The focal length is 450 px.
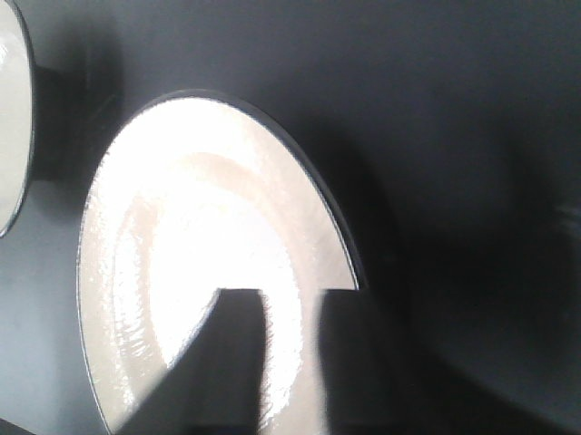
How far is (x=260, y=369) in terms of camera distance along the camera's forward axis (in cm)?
7.8

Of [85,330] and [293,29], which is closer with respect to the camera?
[293,29]

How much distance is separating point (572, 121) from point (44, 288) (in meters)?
0.45

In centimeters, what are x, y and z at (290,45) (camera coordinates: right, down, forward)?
(0.0, -8.2, 23.4)

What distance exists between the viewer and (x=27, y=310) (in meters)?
0.47

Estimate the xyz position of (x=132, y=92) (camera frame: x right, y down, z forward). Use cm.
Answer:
(-11.5, -8.1, 33.1)

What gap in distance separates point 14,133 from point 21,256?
0.16 metres

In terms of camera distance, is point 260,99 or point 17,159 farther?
point 17,159

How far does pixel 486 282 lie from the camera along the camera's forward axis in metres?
0.18

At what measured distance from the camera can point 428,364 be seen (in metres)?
0.07

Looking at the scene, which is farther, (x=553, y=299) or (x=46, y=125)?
(x=46, y=125)

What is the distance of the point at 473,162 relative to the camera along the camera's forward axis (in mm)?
178

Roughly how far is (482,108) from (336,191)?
7.5cm

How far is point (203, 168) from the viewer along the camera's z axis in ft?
0.73

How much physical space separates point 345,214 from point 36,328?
38.2 cm

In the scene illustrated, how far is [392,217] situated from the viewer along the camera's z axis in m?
0.20

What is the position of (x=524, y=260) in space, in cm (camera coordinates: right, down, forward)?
(8.7, 2.1, 16.9)

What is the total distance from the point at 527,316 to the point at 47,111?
42.5 cm

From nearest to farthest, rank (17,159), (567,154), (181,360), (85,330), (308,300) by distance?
(181,360) < (567,154) < (308,300) < (85,330) < (17,159)

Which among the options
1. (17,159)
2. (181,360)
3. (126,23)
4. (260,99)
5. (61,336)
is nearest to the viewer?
(181,360)

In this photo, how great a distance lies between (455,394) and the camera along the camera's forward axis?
0.07 metres

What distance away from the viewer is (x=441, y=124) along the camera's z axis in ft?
0.61

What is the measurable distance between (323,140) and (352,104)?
0.02 meters
